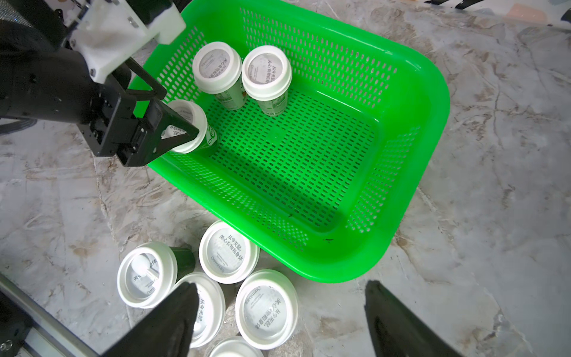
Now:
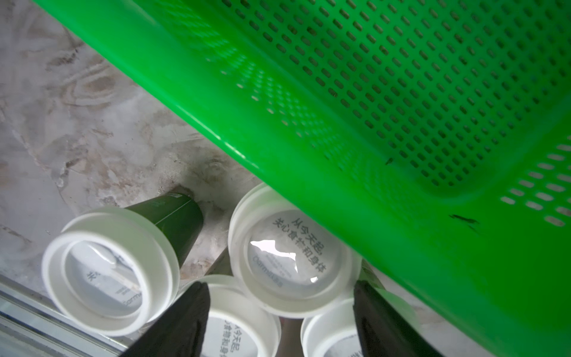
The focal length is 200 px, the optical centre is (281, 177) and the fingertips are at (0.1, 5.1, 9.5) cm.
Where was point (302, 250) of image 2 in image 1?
[232, 250]
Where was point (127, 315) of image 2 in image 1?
[148, 297]
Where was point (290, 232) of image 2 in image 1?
[227, 242]
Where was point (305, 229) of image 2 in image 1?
[233, 239]
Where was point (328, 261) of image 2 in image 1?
[243, 254]
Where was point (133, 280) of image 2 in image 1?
[155, 276]
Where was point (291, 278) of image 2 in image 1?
[227, 265]
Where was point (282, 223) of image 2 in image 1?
[223, 238]
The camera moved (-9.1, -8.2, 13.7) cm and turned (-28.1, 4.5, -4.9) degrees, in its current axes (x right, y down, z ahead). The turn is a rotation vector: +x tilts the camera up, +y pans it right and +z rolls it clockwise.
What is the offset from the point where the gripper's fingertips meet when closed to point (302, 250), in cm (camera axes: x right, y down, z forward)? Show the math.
Match in image 1: (232, 250)
Lens distortion: small
With the camera's turn undone = (232, 250) rotated by (28.1, -4.5, 4.9) degrees = (216, 144)
Parallax in y = 144 - 250 = -106 px
Pixels from centre = 144 - 177 = -33 px
Depth = (focal length * move down - pixels from centre * move ahead) / parallax = (200 * (-8.2) - (-33) * 13.7) / (-106) = (-1640 - (-452.1)) / (-106) = -1187.9 / (-106) = 11.2 cm
Right of the camera ~ 1.2 cm
Down from the camera ~ 3.8 cm
From the fingertips = (right, down, depth) - fingertips = (1.2, 3.8, 11.2) - (0.1, 5.1, 9.5) = (1.1, -1.3, 1.7) cm
Would closing now pinch that exact spot? no
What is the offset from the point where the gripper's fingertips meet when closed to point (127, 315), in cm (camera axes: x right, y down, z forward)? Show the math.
Match in image 1: (148, 297)
Lens distortion: small
With the camera's turn undone = (148, 297) rotated by (28.1, -4.5, 4.9) degrees = (139, 179)
Parallax in y = 179 - 315 = -136 px
Pixels from centre = 179 - 177 = 2 px
Depth = (focal length * move down - pixels from centre * move ahead) / parallax = (200 * (-8.2) - 2 * 13.7) / (-136) = (-1640 - 27.4) / (-136) = -1667.4 / (-136) = 12.3 cm
Right of the camera ~ -9.5 cm
Down from the camera ~ 7.9 cm
From the fingertips = (right, down, depth) - fingertips = (-9.5, 7.9, 12.3) - (0.1, 5.1, 9.5) = (-9.6, 2.8, 2.8) cm
Would closing now pinch that exact spot? no
